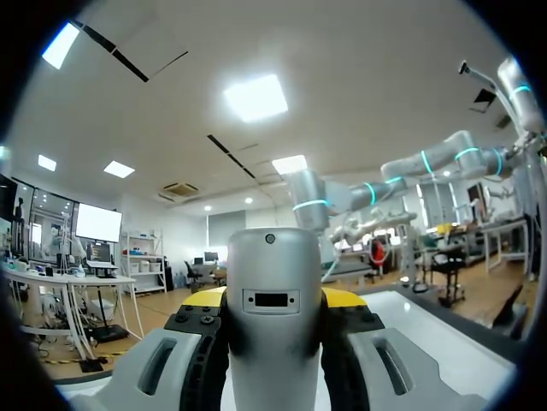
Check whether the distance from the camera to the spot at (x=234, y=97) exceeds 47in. yes
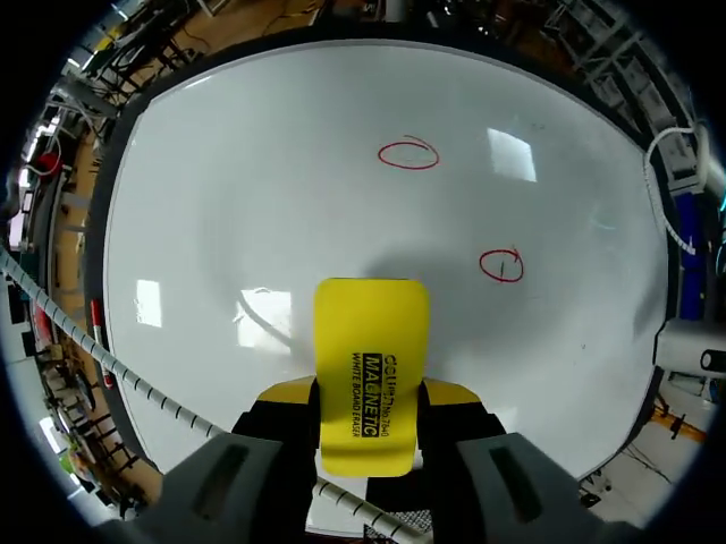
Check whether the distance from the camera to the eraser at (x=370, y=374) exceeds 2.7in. yes
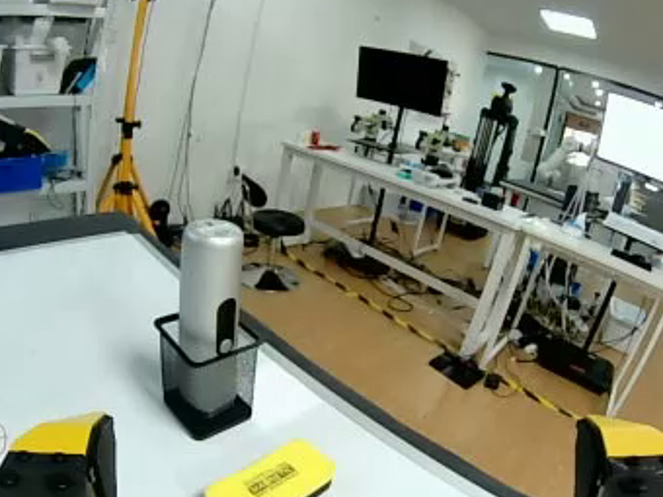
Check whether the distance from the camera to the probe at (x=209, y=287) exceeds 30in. no
